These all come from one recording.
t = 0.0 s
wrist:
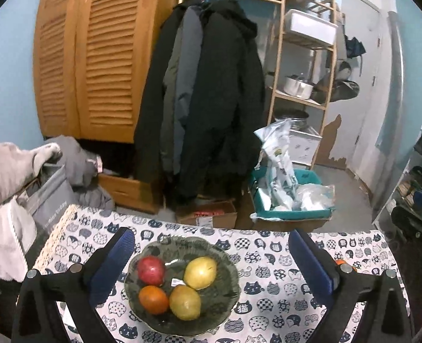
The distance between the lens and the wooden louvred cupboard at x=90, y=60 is 21.8 inches.
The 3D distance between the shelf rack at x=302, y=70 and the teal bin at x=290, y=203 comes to 32.0 inches.
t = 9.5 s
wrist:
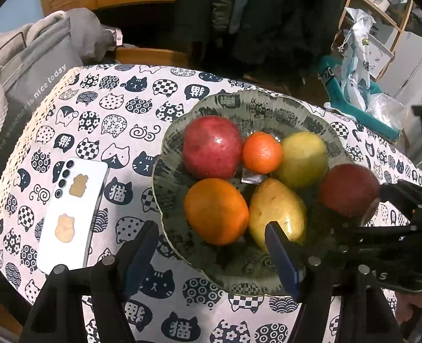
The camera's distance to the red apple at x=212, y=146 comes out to 6.7 inches.
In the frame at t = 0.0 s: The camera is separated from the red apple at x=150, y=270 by 12.9 inches.
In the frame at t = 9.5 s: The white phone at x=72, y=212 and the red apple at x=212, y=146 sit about 7.1 inches from each other.
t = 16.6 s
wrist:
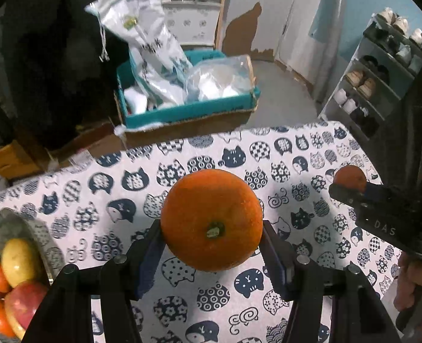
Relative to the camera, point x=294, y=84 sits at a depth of 53.1 inches.
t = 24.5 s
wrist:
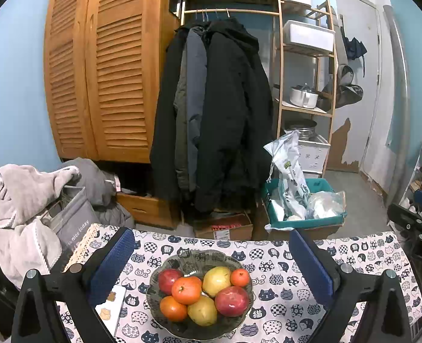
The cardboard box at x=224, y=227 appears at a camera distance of 35.1 inches.
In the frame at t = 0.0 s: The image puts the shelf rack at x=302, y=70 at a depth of 35.8 inches.
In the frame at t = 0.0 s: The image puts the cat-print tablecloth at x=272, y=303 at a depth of 12.6 inches.
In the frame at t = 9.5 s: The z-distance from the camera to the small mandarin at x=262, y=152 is 7.0 inches.
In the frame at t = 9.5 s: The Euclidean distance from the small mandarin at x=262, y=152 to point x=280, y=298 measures 6.6 inches.
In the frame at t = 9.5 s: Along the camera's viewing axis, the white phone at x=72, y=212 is 6.8 inches out.
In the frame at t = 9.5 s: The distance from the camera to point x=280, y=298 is 6.5 inches.
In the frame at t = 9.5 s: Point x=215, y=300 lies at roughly 6.3 inches from the camera.
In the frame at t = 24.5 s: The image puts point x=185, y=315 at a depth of 12.1 inches.
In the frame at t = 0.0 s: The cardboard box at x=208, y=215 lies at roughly 35.2 inches from the camera.
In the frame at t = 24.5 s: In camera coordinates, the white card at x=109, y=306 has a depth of 12.4 inches.
